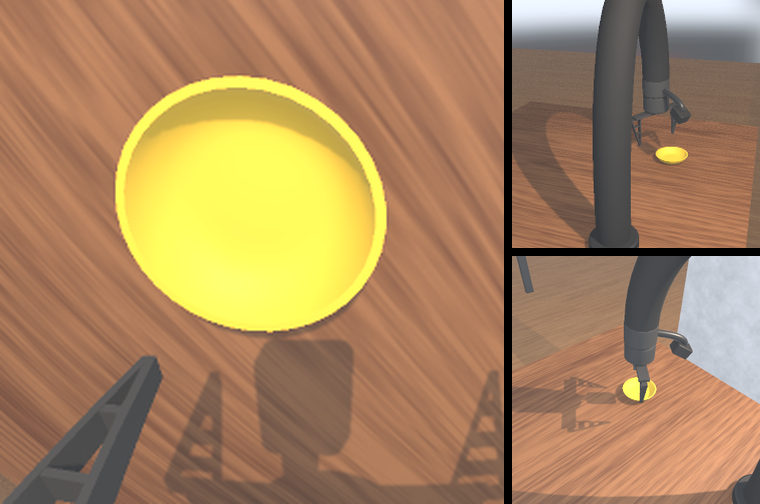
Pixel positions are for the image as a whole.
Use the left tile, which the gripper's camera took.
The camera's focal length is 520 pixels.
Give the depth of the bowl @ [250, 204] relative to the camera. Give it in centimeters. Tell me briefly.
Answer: The z-distance from the camera to the bowl @ [250, 204] is 16.5 centimeters.
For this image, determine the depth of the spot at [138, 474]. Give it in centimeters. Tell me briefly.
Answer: From the viewpoint of this photo, the spot at [138, 474] is 26.8 centimeters away.
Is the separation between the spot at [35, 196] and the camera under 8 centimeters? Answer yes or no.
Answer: No.
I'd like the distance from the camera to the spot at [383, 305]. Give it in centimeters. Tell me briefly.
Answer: In camera coordinates, the spot at [383, 305] has a depth of 17.7 centimeters.
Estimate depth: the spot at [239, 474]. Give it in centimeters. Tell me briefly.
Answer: In camera coordinates, the spot at [239, 474] has a depth of 24.7 centimeters.
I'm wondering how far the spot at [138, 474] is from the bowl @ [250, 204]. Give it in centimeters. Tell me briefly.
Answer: Measured in 3D, the distance from the bowl @ [250, 204] to the spot at [138, 474] is 18.2 centimeters.
